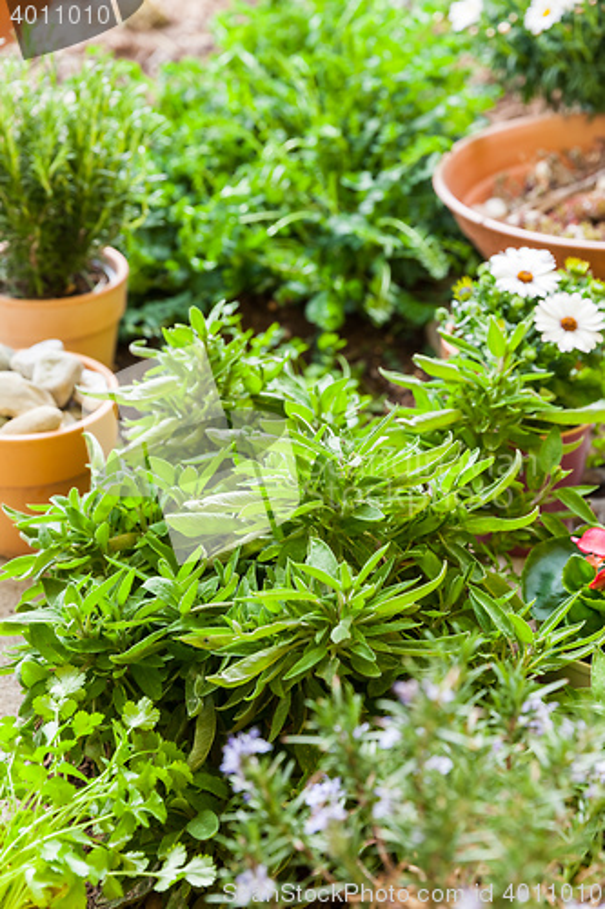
Query: Figure out the length of the purple flower located at 240,753. In m, please. Digits only.
Result: 0.027
Query: how wide the purple flower located at 240,753 is (m)? Digits only.
Result: 0.019
Query: What is the real-world size of the white daisy flower located at 525,271 at its longest (m)? Digits only.
Result: 0.050
Query: In terms of depth, which comes first from the camera: the purple flower located at 240,753 or the white daisy flower located at 525,271?
Result: purple flower
